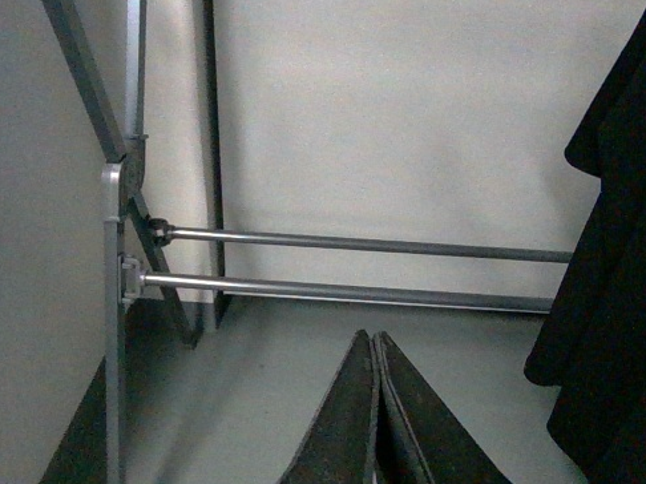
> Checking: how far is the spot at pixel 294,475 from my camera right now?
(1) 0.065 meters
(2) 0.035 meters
(1) 0.065 meters
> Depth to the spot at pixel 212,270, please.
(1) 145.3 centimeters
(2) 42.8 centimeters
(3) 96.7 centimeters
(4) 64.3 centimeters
(1) 145.3 centimeters
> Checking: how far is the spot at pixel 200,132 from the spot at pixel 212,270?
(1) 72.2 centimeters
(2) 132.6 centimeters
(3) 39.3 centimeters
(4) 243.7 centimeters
(3) 39.3 centimeters
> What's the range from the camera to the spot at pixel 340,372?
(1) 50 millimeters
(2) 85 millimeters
(2) 85 millimeters
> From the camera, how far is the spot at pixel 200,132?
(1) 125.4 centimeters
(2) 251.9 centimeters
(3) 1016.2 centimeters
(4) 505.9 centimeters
(1) 125.4 centimeters
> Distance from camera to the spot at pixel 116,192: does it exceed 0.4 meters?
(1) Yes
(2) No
(1) Yes
